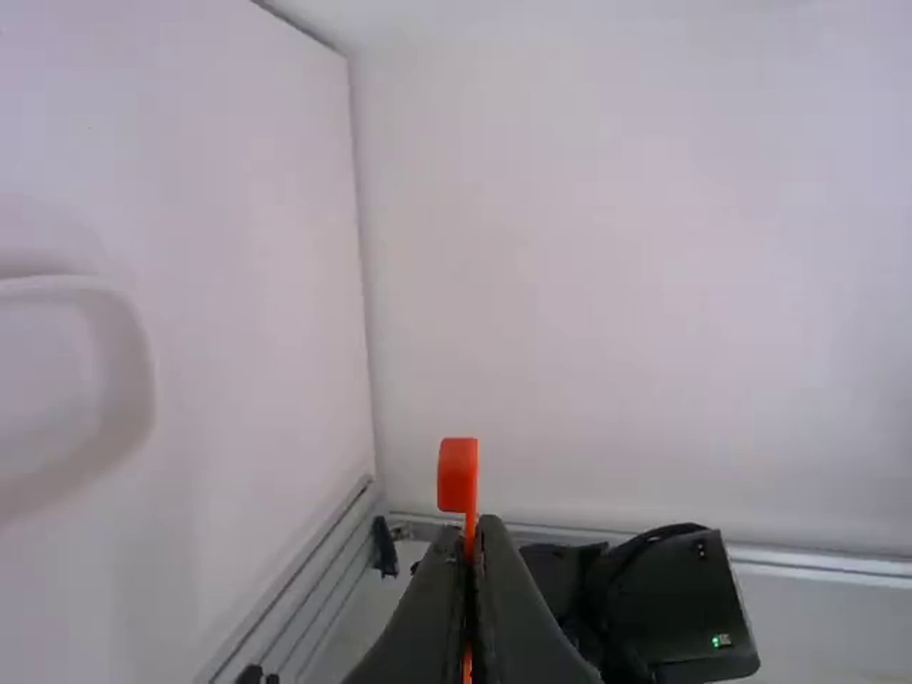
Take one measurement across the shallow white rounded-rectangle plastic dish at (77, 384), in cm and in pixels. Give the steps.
Real size ≈ 15.7 cm
Edge pixels: (76, 275), (76, 488)
Apparent size = 488 - 275 = 213 px
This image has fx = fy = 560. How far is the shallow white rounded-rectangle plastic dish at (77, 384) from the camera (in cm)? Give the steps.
Distance = focal length × real size / apparent size = 560 × 15.7 / 213 = 41.3 cm
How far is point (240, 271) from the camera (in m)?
0.60
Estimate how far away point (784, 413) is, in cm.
84.1
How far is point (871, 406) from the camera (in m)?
0.81
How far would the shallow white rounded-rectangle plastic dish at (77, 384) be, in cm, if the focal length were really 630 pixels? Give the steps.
Distance = focal length × real size / apparent size = 630 × 15.7 / 213 = 46.4 cm
